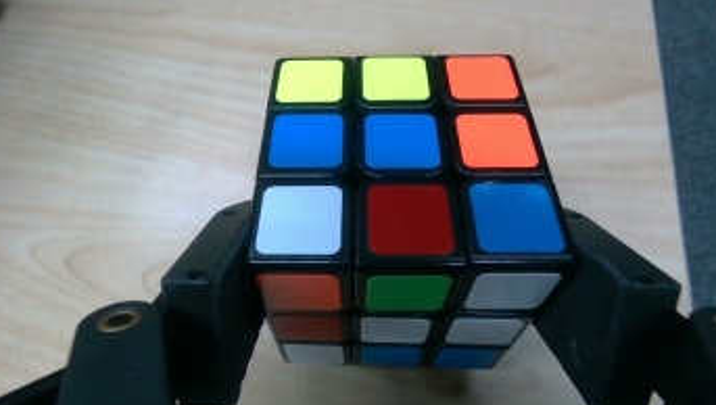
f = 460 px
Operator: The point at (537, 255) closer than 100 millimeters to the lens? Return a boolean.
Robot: true
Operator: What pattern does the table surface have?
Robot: Light wood grain
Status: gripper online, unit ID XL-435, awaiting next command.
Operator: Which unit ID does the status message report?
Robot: The reported unit ID is XL-435.
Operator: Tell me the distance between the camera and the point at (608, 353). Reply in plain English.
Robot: The z-distance from the camera to the point at (608, 353) is 67 millimeters.
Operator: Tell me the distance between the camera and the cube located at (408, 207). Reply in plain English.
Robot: The cube located at (408, 207) lies at roughly 73 millimeters from the camera.
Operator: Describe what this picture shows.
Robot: A black gripper holds a scrambled puzzle cube with colored squares above a light wooden surface.
